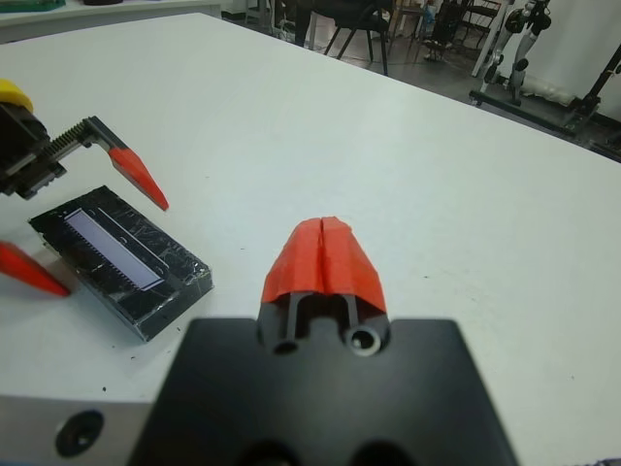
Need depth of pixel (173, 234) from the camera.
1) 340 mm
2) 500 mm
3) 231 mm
3
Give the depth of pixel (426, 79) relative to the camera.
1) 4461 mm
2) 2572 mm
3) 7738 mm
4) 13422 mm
2
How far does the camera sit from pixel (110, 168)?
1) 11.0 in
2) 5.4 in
1
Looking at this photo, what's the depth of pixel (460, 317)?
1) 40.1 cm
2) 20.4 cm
2
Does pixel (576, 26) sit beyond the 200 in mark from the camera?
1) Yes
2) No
2
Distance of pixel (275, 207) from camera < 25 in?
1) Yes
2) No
1
